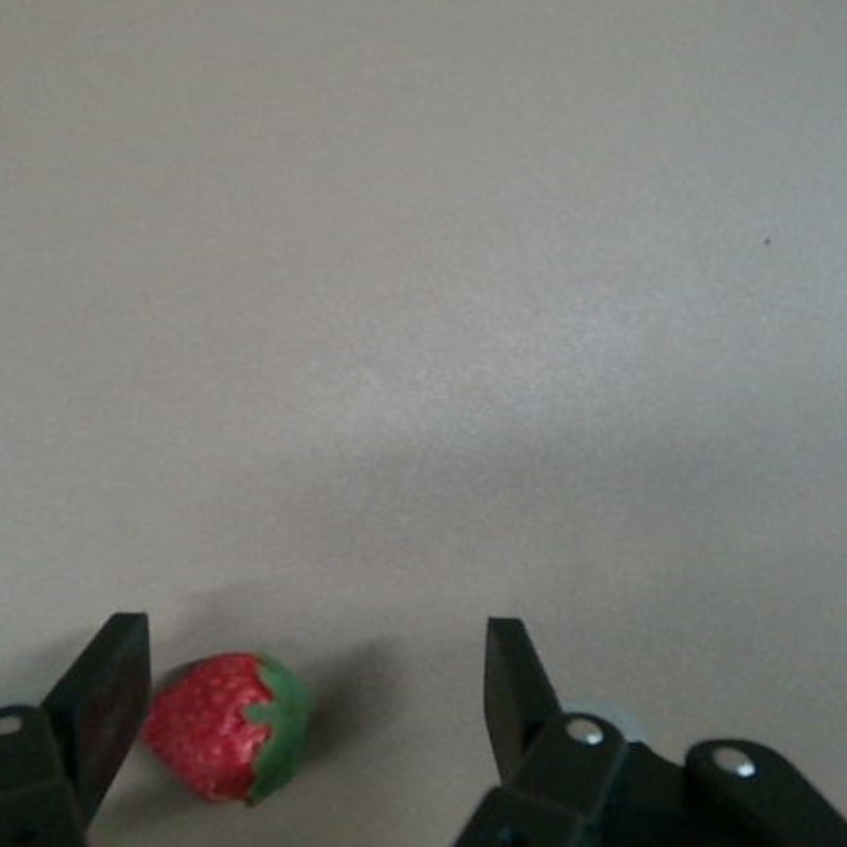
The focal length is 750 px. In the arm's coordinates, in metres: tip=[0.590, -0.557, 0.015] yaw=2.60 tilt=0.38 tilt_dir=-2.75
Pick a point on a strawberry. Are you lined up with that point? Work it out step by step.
Strawberry: at (223, 728)
Spot straight below the gripper: (303, 662)
Gap right in the image ≈ -0.020 m
Gap up in the image ≈ -0.009 m
Image right, in the arm's axes = (cos(yaw), sin(yaw)) = (cos(2.60), sin(2.60)) = (-0.857, 0.516)
Image up, in the arm's axes = (-sin(yaw), cos(yaw)) = (-0.516, -0.857)
Move = gap right × image right + gap up × image up = -0.020 × (-0.857, 0.516) + (-0.009) × (-0.516, -0.857) = (0.022, -0.003) m
Target = tip + move = (0.590, -0.557) + (0.022, -0.003) = (0.612, -0.560) m
Distance to move = √(0.022² + (-0.003)²) = 0.022 m
Lined up (within 0.02 m)? 0.022 ≥ 0.02, so no
